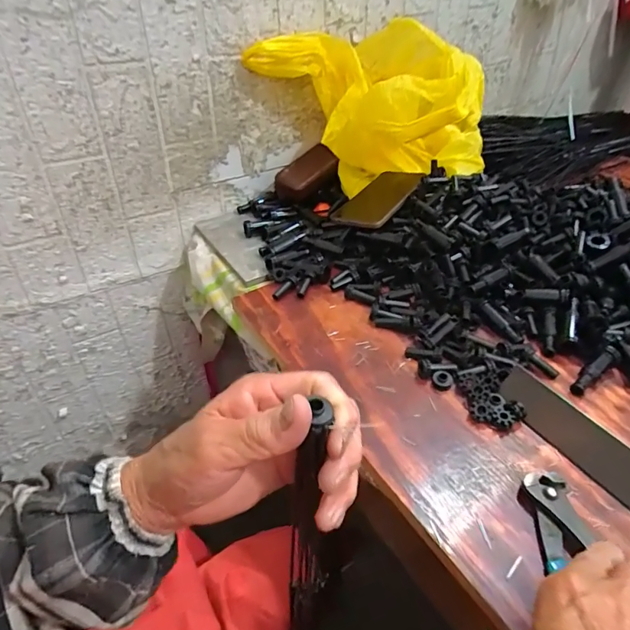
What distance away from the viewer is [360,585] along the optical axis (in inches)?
38.22

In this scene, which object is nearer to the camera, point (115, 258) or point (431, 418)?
point (431, 418)

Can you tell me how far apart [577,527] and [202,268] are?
0.544 m

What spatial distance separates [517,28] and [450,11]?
20.9 centimetres

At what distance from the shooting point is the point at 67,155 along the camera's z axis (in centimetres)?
57.2

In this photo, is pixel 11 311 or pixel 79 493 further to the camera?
pixel 11 311

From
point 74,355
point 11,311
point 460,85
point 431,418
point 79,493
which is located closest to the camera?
point 79,493

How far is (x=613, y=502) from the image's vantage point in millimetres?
341

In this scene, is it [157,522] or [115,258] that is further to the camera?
[115,258]

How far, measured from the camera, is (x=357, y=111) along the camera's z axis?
0.570 m

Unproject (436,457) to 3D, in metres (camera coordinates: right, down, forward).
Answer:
(0.105, 0.123, 0.375)

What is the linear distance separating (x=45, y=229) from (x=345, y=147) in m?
0.440

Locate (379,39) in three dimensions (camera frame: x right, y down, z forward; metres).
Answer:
(0.094, -0.399, 0.631)

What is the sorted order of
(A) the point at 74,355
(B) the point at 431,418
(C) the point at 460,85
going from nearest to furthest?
(B) the point at 431,418 → (C) the point at 460,85 → (A) the point at 74,355

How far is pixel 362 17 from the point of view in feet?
2.190

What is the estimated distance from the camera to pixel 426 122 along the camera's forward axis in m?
0.480

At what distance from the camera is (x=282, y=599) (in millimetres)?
500

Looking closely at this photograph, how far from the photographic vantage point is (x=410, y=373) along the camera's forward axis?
0.449 meters

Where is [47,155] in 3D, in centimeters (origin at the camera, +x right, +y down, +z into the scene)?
(-34.4, -20.5, 56.0)

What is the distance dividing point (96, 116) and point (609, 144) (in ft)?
3.262

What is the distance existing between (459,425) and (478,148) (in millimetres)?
457

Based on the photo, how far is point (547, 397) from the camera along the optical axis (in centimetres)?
40.9

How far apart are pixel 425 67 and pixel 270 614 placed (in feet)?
2.391
